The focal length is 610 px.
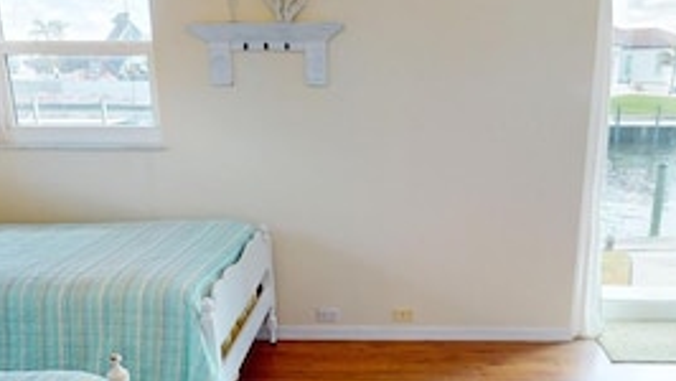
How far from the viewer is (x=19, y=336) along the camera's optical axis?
2.20 meters

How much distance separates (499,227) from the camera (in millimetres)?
3067

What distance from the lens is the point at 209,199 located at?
3184 millimetres

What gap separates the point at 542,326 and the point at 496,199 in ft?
2.44

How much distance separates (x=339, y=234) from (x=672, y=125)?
72.6 inches

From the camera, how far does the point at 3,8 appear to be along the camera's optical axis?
3.21 meters

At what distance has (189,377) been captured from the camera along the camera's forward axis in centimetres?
214

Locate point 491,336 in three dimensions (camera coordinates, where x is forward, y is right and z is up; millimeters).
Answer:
(3159, 845, -798)

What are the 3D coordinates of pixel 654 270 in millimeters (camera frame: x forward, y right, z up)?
(3344, 1843, -474)

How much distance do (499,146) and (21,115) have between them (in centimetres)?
245

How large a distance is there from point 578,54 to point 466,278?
123 centimetres

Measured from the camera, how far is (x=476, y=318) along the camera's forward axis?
3164 millimetres

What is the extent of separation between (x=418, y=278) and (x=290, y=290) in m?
0.68

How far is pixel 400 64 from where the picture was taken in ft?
9.68

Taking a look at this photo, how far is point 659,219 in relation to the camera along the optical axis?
10.7 ft

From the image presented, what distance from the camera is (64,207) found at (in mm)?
3270

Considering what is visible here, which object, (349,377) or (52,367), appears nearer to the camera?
(52,367)

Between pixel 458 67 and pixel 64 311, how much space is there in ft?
6.50

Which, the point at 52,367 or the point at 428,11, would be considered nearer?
the point at 52,367

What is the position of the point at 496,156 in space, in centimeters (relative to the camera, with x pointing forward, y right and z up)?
(299, 81, 16)
